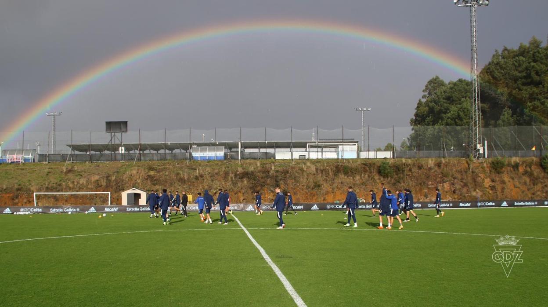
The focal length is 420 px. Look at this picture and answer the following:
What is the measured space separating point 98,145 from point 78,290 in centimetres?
5763

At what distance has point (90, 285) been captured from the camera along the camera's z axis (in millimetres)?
8570

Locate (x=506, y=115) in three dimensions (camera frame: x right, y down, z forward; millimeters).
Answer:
(38132, -6157, 69188)

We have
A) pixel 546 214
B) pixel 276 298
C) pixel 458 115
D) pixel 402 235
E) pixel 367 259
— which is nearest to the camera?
pixel 276 298

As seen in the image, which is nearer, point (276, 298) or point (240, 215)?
point (276, 298)

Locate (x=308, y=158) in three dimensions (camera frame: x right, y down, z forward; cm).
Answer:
(479, 77, 5944)

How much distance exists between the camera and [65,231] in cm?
1967

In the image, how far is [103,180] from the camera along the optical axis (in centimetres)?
5294

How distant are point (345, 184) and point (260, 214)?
23.3 meters

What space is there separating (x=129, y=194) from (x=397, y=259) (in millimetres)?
33355

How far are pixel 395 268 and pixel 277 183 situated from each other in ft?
140

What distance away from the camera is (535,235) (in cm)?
1675

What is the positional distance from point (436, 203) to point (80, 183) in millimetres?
42011

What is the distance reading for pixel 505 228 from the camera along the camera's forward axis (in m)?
19.4

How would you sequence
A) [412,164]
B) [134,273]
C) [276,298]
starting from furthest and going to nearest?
[412,164] > [134,273] > [276,298]

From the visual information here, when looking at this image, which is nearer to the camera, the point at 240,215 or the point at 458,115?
the point at 240,215

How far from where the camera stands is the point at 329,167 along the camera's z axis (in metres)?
55.2

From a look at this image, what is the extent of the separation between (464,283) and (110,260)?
8820 mm

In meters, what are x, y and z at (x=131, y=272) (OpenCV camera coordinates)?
(-3.32, 2.76, 9.80)

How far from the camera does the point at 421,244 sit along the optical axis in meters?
14.2

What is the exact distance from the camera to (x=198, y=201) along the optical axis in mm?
23984

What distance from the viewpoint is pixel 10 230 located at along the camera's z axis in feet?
66.3

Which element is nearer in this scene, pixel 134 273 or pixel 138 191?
pixel 134 273
